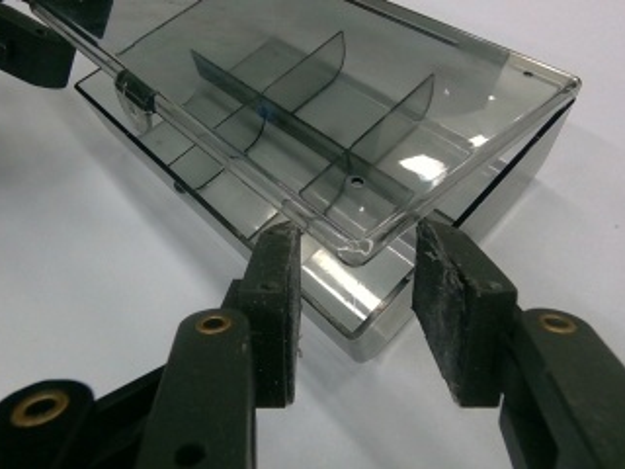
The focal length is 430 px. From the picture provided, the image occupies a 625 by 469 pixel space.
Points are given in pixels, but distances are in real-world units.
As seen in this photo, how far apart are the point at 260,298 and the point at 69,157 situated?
0.734 ft

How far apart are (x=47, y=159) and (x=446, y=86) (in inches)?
8.76

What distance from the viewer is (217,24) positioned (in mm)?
239

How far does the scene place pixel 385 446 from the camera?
0.472ft

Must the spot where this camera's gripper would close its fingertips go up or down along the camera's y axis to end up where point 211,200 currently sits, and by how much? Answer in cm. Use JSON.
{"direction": "up", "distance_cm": 2.3}

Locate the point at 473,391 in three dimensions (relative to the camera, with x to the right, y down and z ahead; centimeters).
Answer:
(2.9, 2.8, 7.5)

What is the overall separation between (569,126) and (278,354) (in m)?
0.20

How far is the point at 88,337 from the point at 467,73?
19.9cm

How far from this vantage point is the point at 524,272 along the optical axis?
167 millimetres

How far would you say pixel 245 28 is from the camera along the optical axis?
250 millimetres

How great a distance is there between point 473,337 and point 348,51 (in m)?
0.20

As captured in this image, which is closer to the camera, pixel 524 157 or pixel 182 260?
pixel 524 157

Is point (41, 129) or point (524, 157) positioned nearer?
point (524, 157)

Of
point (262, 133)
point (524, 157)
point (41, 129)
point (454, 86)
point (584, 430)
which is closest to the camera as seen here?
point (584, 430)

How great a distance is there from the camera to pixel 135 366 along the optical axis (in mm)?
174

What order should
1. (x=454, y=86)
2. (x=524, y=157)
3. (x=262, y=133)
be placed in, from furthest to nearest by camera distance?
1. (x=262, y=133)
2. (x=454, y=86)
3. (x=524, y=157)

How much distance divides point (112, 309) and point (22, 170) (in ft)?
0.39

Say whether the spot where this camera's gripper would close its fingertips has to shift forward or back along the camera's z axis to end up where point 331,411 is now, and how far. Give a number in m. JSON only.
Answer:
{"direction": "forward", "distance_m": 0.041}

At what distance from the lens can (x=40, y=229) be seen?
0.22 meters

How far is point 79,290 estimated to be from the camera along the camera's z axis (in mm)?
198

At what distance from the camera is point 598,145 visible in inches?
7.54

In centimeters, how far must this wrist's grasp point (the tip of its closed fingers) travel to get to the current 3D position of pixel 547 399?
6.2

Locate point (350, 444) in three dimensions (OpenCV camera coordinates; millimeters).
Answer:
(13, 73, 146)

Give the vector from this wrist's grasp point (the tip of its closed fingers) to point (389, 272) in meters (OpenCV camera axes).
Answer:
(0.020, 0.009, 0.064)

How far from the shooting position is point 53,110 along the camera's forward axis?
0.886 feet

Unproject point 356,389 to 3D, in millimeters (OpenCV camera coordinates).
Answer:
(16, 57, 155)
